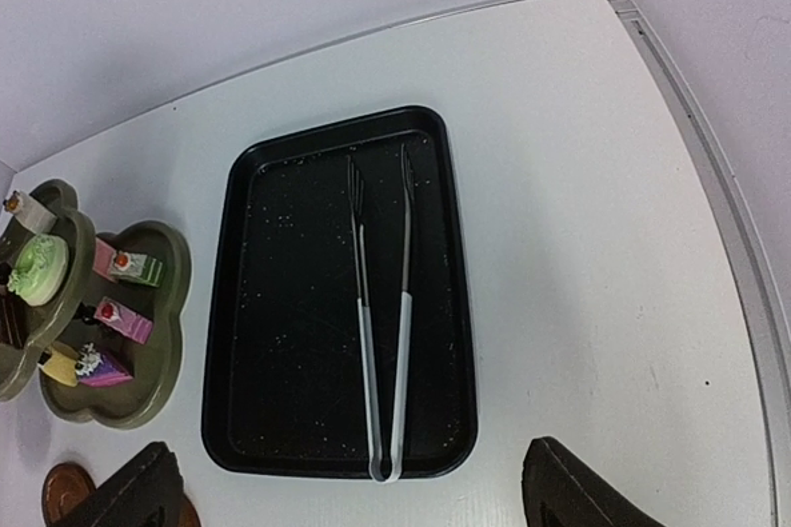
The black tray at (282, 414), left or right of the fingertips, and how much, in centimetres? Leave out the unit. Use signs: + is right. -6.1
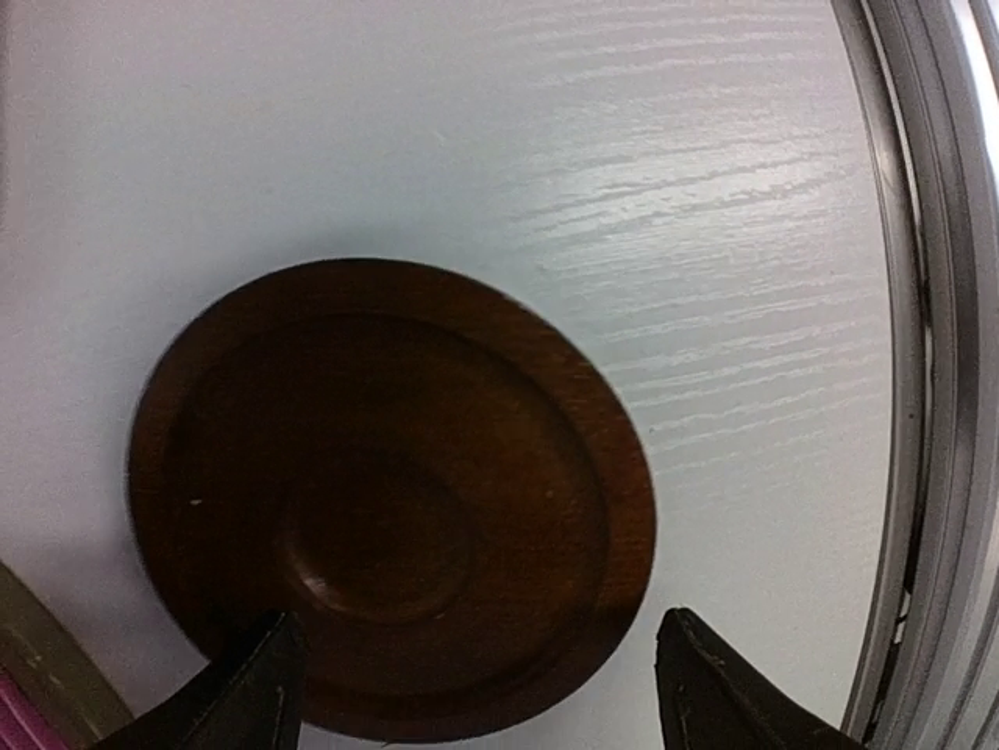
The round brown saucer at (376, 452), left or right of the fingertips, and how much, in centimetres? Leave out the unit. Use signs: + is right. -2.0
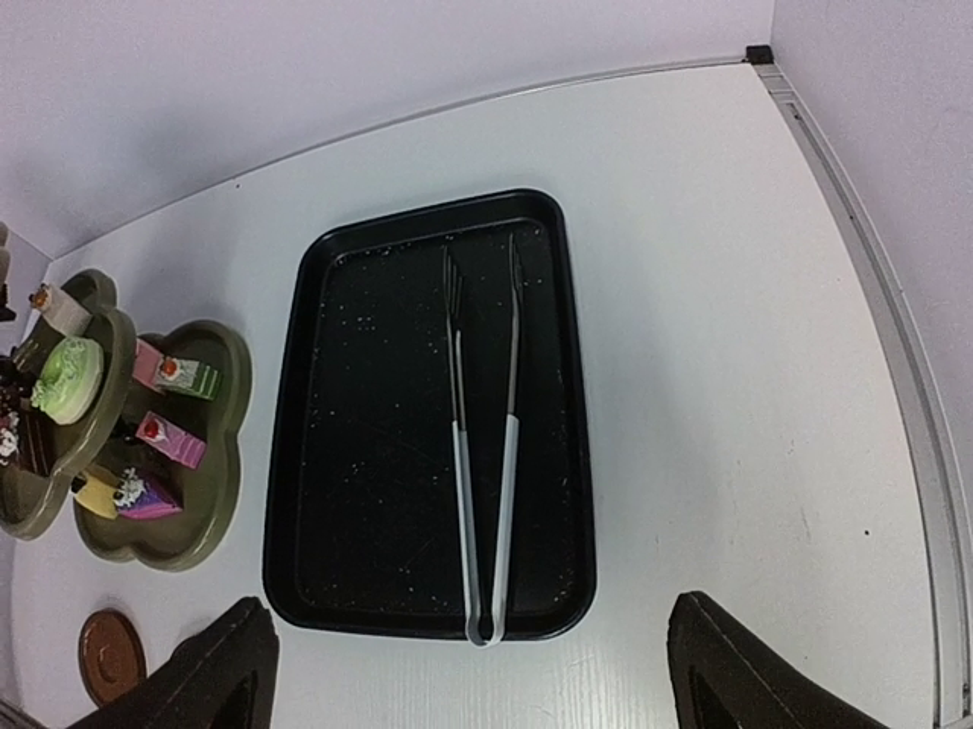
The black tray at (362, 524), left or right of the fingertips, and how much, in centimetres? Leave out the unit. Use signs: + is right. -8.1
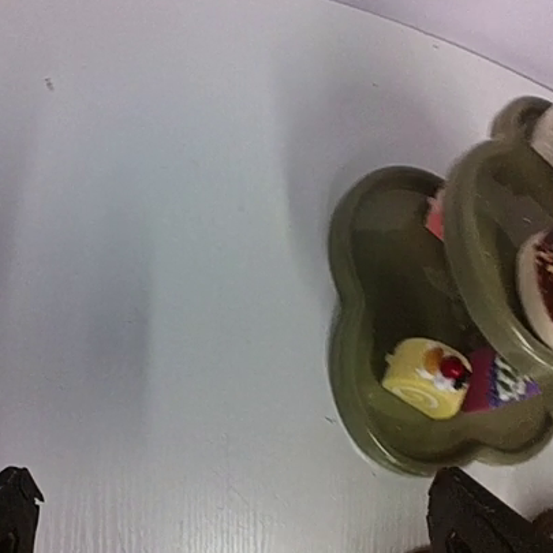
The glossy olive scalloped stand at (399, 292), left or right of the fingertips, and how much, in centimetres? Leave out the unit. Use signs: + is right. 12.6
